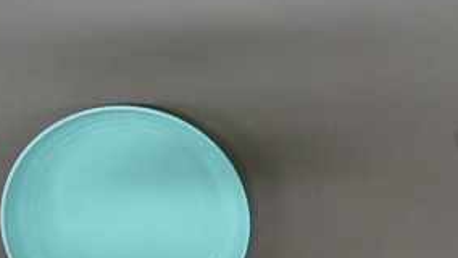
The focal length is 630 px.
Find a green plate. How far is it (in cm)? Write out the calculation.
Pixel: (124, 203)
Edges: (0, 220), (249, 220)
Apparent size = 249 − 0 = 249 px
Real size ≈ 19.7 cm
Distance = focal length × real size ÷ apparent size = 630 × 19.7 ÷ 249 = 49.8 cm
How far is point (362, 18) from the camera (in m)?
0.496
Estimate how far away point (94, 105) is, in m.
0.503
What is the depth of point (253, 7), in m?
0.491
